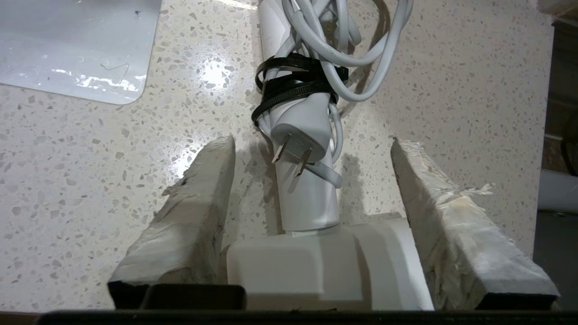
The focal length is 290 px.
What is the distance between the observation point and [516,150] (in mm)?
257

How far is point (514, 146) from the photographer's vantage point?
25.7 centimetres

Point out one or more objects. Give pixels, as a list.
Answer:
- loose cord (325, 40)
- hair dryer (311, 257)
